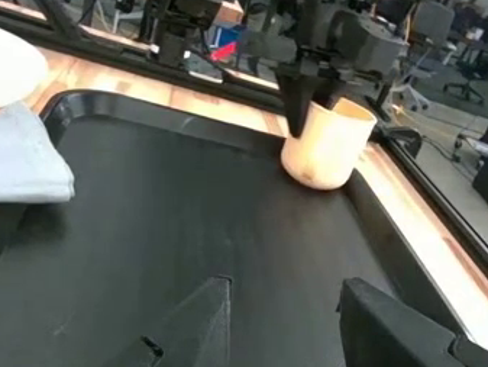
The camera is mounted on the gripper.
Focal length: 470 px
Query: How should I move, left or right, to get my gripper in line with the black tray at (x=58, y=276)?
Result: Left.
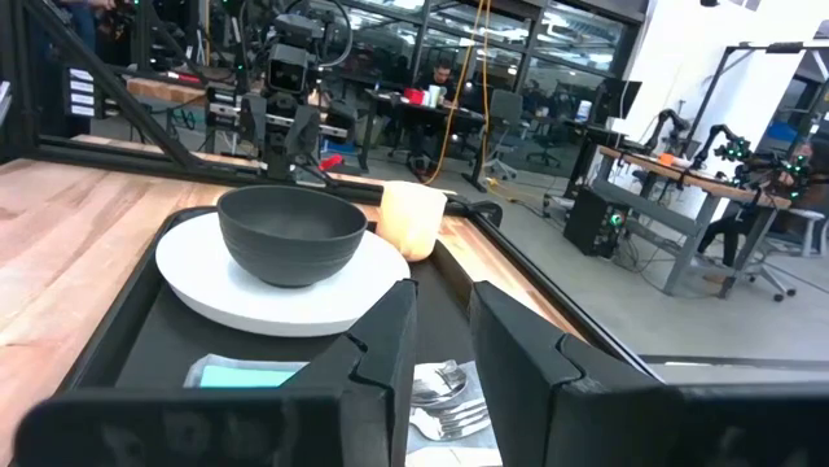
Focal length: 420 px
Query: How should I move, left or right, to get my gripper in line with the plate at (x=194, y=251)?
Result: Left.
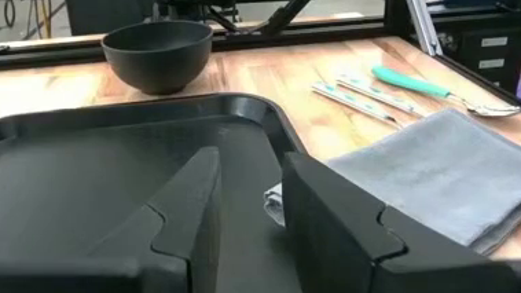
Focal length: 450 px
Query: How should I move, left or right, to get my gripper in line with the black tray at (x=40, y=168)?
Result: Left.
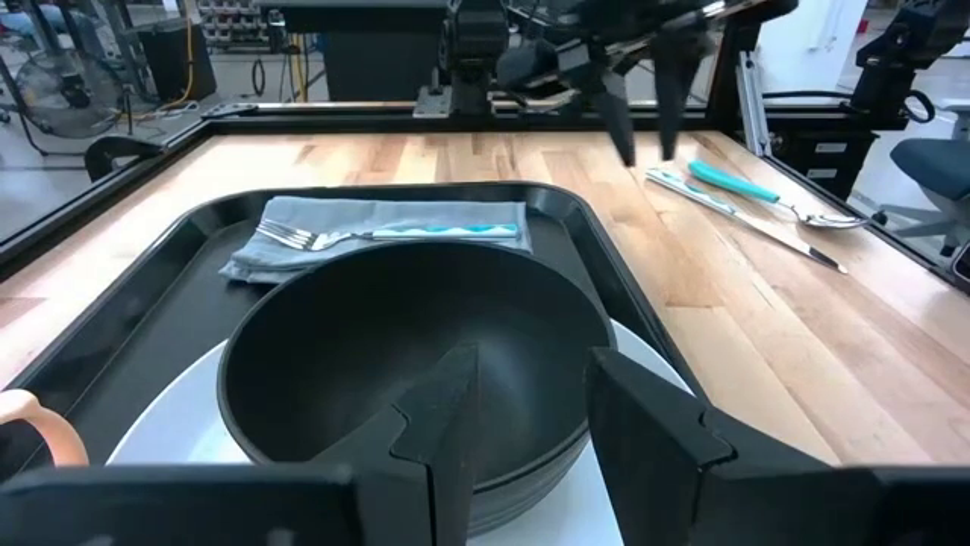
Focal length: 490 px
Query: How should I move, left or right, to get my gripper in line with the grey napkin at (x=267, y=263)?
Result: Left.
